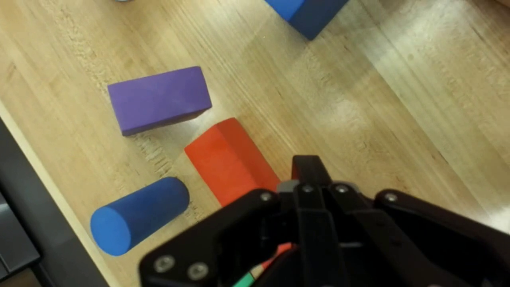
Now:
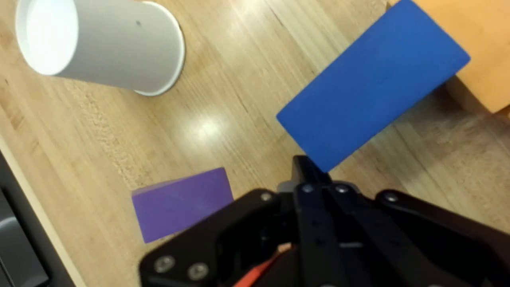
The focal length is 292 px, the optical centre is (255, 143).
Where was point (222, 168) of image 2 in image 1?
[198, 66]
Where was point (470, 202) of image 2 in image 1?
[427, 69]
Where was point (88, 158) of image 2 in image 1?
[66, 76]
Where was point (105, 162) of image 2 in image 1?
[83, 77]
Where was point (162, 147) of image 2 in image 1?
[139, 53]
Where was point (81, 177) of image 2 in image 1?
[60, 97]
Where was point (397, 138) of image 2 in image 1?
[361, 14]
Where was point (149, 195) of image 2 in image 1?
[125, 85]
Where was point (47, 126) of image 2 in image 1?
[23, 48]
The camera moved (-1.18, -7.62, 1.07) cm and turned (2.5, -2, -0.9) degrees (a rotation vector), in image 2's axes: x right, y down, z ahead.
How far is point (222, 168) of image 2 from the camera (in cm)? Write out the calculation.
In image 1: (198, 66)
Lens distortion: small
With the camera's turn undone = (198, 66) rotated by (-2.5, 2, 0.9) degrees = (210, 79)
Parallax in y = 79 - 168 = -89 px
Pixels from centre = 79 - 143 = -64 px
Depth = (focal length * move down - pixels from centre * move ahead) / parallax = (292 * (-7.62) - (-64) * 1.07) / (-89) = (-2225.04 - (-68.48)) / (-89) = -2156.56 / (-89) = 24.2 cm
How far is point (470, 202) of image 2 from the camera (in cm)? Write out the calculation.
In image 1: (427, 69)
Lens distortion: small
With the camera's turn undone = (427, 69) rotated by (-2.5, 2, 0.9) degrees = (440, 84)
Parallax in y = 84 - 202 = -118 px
Pixels from centre = 84 - 143 = -59 px
Depth = (focal length * move down - pixels from centre * move ahead) / parallax = (292 * (-7.62) - (-59) * 1.07) / (-118) = (-2225.04 - (-63.13)) / (-118) = -2161.91 / (-118) = 18.3 cm
